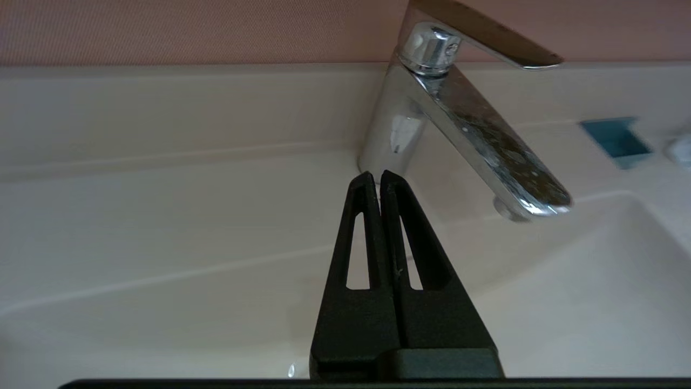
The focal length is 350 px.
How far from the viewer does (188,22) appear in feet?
0.798

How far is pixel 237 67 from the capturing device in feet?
0.917

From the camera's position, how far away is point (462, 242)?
347 millimetres

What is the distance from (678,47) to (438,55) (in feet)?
1.377

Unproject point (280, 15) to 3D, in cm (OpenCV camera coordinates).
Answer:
(-4.8, -13.9, 26.0)

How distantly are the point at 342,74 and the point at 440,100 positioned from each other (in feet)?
0.374

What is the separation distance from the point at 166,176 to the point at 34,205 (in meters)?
0.097

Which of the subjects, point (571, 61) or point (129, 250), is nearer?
point (129, 250)

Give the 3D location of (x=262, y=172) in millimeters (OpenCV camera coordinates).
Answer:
(-78, -26, 329)

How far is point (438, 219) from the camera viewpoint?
1.075 feet

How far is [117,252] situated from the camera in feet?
0.852

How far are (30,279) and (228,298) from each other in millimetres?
132

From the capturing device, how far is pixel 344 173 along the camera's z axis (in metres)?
0.344

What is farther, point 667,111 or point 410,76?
point 667,111

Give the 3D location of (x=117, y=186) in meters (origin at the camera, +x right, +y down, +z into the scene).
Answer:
(-0.193, -0.012, 0.295)

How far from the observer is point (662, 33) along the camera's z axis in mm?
399

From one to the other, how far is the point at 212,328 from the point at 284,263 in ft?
0.295

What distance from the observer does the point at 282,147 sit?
1.121ft

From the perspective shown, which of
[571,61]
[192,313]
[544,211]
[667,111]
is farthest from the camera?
[667,111]

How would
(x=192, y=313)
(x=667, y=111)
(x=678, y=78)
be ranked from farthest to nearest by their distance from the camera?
(x=667, y=111) → (x=678, y=78) → (x=192, y=313)

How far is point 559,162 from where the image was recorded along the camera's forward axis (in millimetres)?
398

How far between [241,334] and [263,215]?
112 millimetres

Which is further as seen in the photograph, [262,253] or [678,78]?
[678,78]
